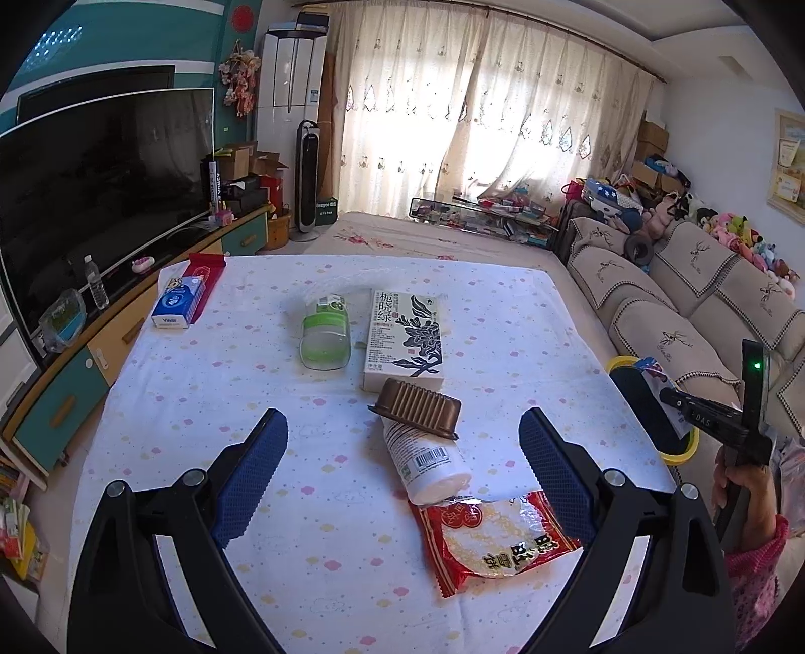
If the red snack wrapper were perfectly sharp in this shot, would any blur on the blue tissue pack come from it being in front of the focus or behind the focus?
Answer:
behind the focus
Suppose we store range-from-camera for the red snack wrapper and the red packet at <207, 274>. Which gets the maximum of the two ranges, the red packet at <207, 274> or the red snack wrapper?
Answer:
the red packet
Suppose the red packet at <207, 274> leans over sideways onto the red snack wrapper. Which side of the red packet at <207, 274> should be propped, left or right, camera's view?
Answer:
right
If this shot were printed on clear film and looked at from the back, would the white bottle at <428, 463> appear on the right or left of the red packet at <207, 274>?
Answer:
left
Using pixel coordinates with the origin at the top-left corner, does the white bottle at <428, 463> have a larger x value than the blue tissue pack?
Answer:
yes
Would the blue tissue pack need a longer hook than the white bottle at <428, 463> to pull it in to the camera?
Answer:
yes
